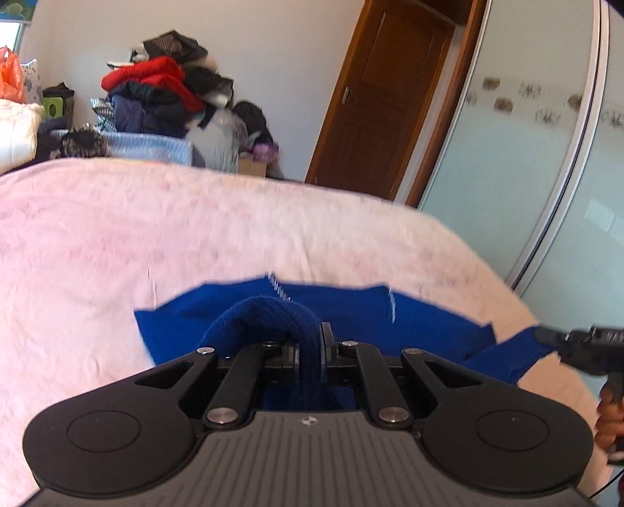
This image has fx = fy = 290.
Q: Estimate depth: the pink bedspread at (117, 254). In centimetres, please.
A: 34 cm
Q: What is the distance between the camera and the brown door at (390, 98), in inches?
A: 87 in
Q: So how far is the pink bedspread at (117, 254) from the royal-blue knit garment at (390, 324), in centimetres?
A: 38 cm
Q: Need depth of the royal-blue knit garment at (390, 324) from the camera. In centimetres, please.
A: 37 cm
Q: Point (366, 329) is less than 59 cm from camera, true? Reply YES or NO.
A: YES
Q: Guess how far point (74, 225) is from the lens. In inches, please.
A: 14 in
